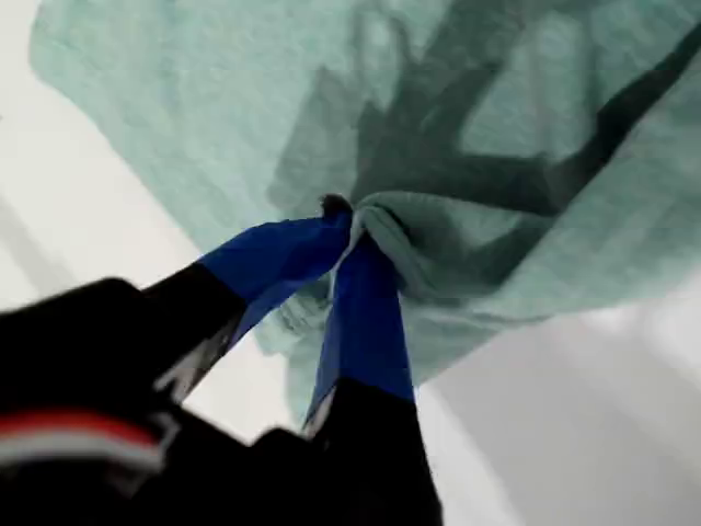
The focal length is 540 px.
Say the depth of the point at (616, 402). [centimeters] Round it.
About 15 cm
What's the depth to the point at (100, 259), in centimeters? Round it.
About 28 cm
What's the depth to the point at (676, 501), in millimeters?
About 156 mm
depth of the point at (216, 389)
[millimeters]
About 262 mm
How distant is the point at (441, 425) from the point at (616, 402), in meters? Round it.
About 0.06 m
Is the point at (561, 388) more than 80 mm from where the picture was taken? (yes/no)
Yes
